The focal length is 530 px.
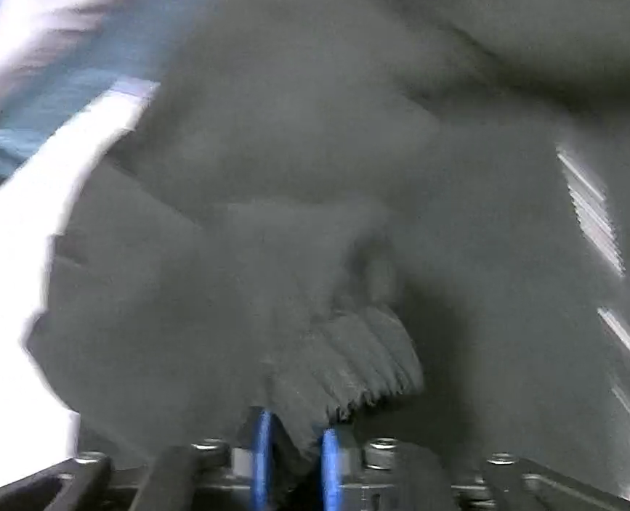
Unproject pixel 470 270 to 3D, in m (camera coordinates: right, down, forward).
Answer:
(0.062, 0.005, 0.213)

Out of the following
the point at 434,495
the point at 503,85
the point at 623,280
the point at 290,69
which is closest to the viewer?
the point at 434,495

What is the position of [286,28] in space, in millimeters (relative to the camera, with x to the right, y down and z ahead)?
(-17, -147, 332)

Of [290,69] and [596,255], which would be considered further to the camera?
[290,69]

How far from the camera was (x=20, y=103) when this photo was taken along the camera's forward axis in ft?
3.76

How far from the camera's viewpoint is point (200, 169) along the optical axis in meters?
0.32

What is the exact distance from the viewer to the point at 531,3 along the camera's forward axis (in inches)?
8.57

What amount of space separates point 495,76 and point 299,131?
109 millimetres

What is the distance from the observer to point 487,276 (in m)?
0.21

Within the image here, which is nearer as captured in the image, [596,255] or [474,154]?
[596,255]

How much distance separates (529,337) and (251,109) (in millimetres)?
212

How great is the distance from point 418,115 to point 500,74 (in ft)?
0.15

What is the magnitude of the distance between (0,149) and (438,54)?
1414mm

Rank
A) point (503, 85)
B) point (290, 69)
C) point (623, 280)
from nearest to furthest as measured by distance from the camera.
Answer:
point (623, 280) → point (503, 85) → point (290, 69)

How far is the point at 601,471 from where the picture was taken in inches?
6.10

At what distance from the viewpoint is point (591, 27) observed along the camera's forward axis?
192 millimetres

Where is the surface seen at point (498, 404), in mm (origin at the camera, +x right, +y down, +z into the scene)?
(67, 53, 185)

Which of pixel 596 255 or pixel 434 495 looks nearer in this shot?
pixel 434 495

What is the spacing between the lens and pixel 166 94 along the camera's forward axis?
37.0cm

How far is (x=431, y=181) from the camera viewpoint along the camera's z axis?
9.42 inches

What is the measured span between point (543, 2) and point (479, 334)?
15.2 centimetres

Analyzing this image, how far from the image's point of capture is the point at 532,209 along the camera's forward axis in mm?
207

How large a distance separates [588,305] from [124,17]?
99.0 cm
